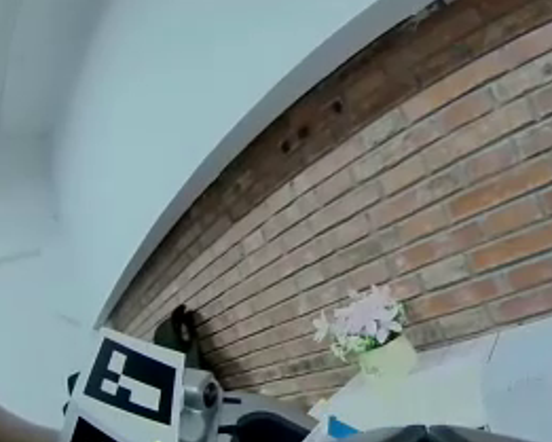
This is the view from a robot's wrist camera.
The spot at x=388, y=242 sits 70.2 cm from the camera.
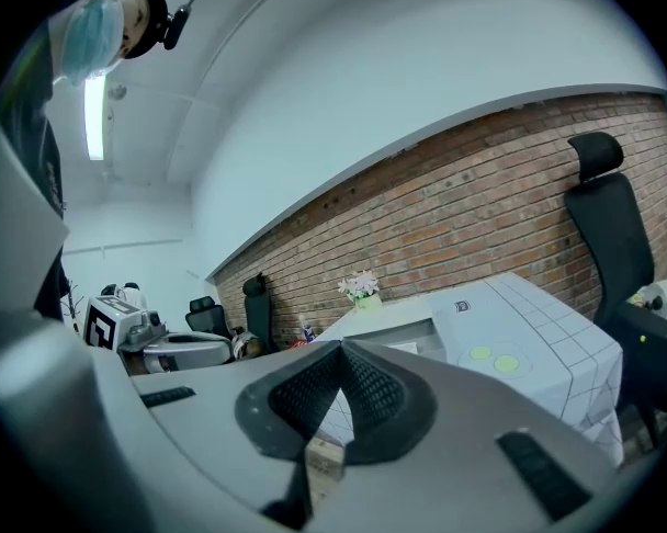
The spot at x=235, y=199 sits 134.8 cm from the camera.
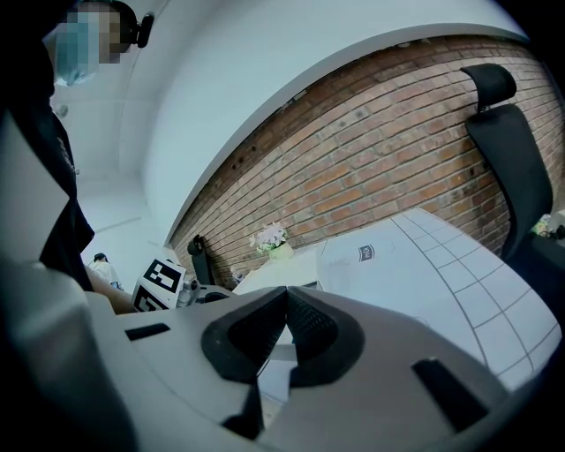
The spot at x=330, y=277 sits 35.3 cm from the camera.
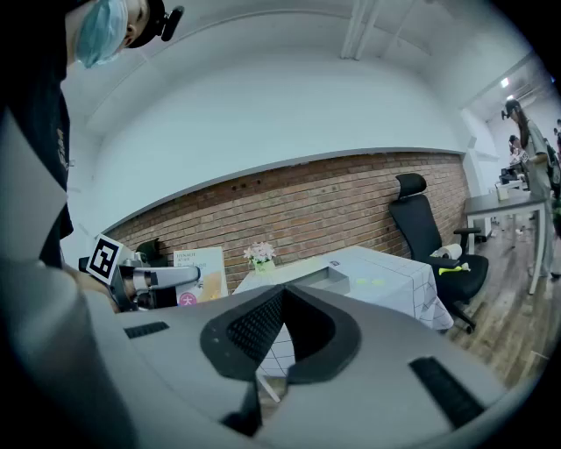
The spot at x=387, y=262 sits 48.3 cm from the camera.
